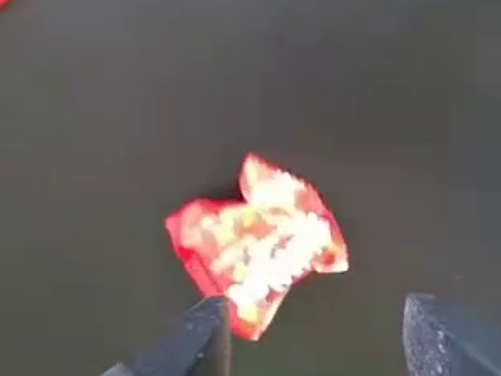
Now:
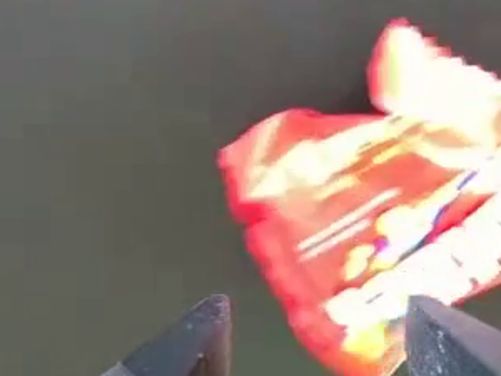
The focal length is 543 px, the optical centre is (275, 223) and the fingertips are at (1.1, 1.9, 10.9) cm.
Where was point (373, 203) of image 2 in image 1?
[243, 243]
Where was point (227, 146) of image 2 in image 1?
[169, 218]
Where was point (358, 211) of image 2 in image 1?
[237, 247]
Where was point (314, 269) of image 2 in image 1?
[221, 274]
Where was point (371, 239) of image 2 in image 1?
[244, 260]
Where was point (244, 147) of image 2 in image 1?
[179, 219]
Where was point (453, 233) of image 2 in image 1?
[281, 254]
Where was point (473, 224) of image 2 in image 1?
[289, 249]
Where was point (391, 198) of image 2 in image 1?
[251, 240]
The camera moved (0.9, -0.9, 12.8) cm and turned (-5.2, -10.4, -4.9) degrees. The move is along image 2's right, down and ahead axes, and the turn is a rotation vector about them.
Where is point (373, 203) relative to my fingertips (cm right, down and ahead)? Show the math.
In image 1: (243, 243)
Lens distortion: small
Corrected for the turn = (243, 243) rotated by (5.2, 10.4, 4.9) degrees = (342, 195)
Shift in x = 342 − 373 = -31 px
Pixels from centre = 342 − 275 = 67 px
Depth = (focal length × move right − pixels from centre × move ahead) ÷ shift = (543 × 0.9 − 67 × 12.8) ÷ (-31) = (488.7 − 857.6) ÷ (-31) = -368.9 ÷ (-31) = 11.9 cm
Right of the camera = (x − centre x) × depth ÷ focal length = (373 − 275) × 11.9 ÷ 543 = 2.1 cm
Down from the camera = (y − centre y) × depth ÷ focal length = (203 − 223) × 11.9 ÷ 543 = -0.4 cm
Offset = (right, down, depth) − fingertips = (2.1, -0.4, 11.9) − (1.1, 1.9, 10.9) = (1.0, -2.3, 1.0) cm
Between the fingers? no
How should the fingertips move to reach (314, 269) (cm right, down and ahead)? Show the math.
In image 1: (221, 274)
Lens distortion: small
Corrected for the turn = (221, 274) rotated by (5.2, 10.4, 4.9) degrees = (318, 224)
Shift in y = 224 − 269 = -45 px
Pixels from centre = 224 − 223 = 1 px
Depth = (focal length × move down − pixels from centre × move ahead) ÷ shift = (543 × (-0.9) − 1 × 12.8) ÷ (-45) = (-488.7 − 12.8) ÷ (-45) = -501.5 ÷ (-45) = 11.1 cm
Right of the camera = (x − centre x) × depth ÷ focal length = (314 − 275) × 11.1 ÷ 543 = 0.8 cm
Down from the camera = (y − centre y) × depth ÷ focal length = (269 − 223) × 11.1 ÷ 543 = 0.9 cm
Offset = (right, down, depth) − fingertips = (0.8, 0.9, 11.1) − (1.1, 1.9, 10.9) = (-0.3, -1.0, 0.2) cm
Between the fingers? maybe
